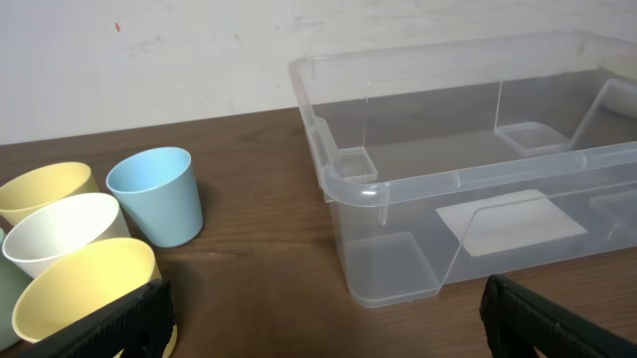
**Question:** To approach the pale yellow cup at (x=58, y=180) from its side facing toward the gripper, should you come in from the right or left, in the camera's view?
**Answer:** right

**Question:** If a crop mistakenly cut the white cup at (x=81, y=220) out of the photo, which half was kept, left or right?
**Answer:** right

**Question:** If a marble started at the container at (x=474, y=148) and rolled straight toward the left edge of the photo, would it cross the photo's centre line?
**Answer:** yes

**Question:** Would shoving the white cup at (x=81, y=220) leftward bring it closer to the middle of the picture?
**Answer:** no

